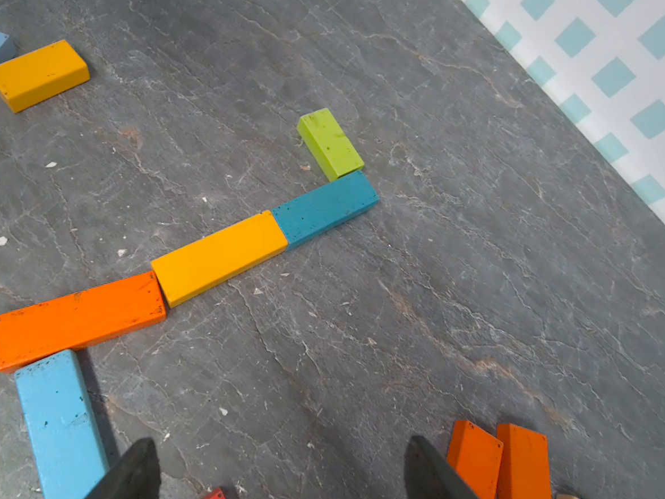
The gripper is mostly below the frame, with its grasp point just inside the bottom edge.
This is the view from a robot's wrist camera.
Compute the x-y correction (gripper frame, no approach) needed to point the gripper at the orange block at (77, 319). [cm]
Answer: 12.1 cm left, then 4.4 cm down
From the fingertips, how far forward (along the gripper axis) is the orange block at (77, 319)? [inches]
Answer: 4.7 in
